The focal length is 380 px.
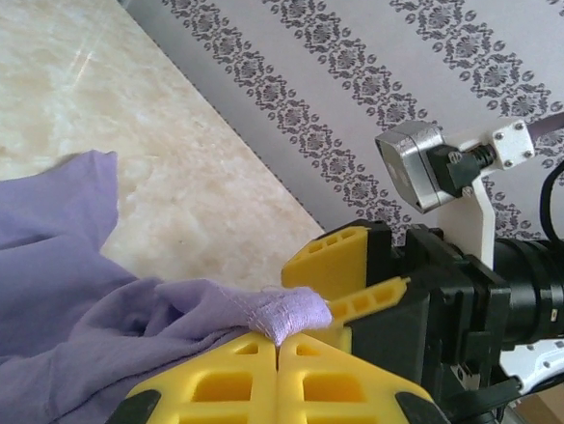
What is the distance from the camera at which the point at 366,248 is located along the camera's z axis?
0.801 ft

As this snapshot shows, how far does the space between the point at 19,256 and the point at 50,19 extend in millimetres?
412

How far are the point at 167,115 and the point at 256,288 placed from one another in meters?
0.280

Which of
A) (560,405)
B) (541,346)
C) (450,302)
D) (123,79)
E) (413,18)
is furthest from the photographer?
(560,405)

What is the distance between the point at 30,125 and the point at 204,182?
203mm

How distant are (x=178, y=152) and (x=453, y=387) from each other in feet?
1.325

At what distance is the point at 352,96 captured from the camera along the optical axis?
2.077 feet

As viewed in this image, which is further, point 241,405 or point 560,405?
point 560,405

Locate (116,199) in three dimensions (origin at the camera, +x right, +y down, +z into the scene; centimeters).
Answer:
(-14.9, -1.1, 33.7)

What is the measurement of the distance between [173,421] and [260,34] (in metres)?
0.691

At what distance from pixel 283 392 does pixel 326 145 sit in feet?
2.070

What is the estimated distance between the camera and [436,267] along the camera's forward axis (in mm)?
183

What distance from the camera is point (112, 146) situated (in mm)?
414

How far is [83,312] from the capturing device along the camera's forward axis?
0.236 m

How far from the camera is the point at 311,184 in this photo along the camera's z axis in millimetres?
703

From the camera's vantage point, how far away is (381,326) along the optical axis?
0.161 metres

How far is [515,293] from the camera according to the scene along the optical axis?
19.4 cm

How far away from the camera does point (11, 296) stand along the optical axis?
0.209 meters

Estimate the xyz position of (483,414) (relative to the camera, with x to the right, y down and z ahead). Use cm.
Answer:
(17.6, 17.7, 33.0)

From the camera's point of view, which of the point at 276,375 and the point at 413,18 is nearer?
the point at 276,375

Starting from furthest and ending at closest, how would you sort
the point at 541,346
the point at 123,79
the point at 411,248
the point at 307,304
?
the point at 123,79 → the point at 541,346 → the point at 411,248 → the point at 307,304

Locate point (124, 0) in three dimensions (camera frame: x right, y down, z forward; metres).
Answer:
(-0.303, -0.407, 0.719)
